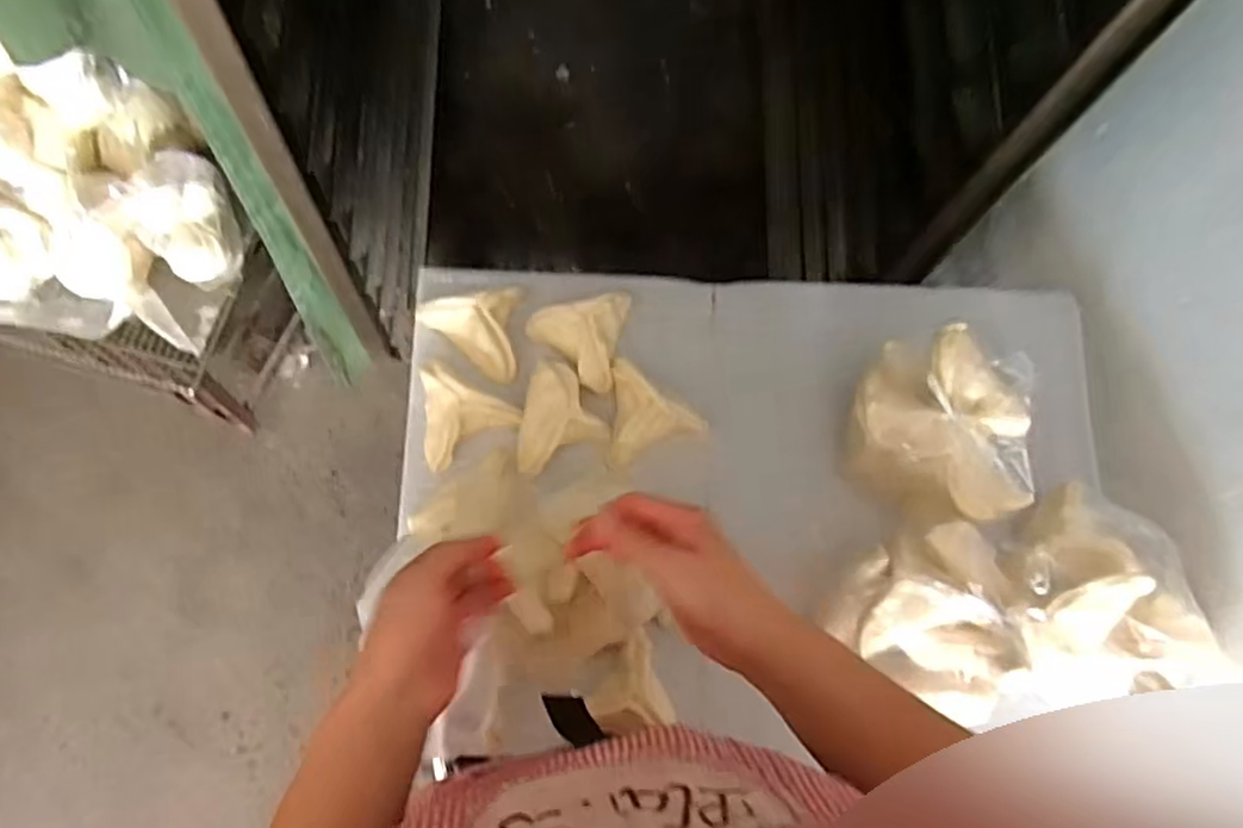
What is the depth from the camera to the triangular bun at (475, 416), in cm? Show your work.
Edge pixels: (435, 361), (435, 473)
True span parallel to the image plane: about 11.0 cm
Apparent span = 473 - 361 = 112 px
Focal length: about 760 px
Distance = focal length * true span / apparent span = 760 * 11.0 / 112 = 74.6 cm
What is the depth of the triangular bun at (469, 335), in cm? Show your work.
Edge pixels: (416, 311), (512, 311)
True span parallel to the image plane: about 9.8 cm
Apparent span = 512 - 416 = 96 px
Distance = focal length * true span / apparent span = 760 * 9.8 / 96 = 77.6 cm
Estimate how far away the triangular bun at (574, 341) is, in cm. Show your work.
Edge pixels: (526, 324), (624, 324)
True span parallel to the image plane: about 9.8 cm
Apparent span = 624 - 526 = 98 px
Distance = focal length * true span / apparent span = 760 * 9.8 / 98 = 76.0 cm
